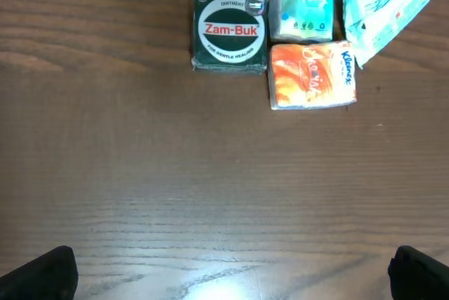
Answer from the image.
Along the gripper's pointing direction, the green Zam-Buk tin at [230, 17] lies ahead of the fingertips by 22.0 cm.
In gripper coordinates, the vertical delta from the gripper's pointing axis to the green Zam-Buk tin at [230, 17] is 5.4 cm up.
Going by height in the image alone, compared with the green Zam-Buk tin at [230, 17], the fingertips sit lower.
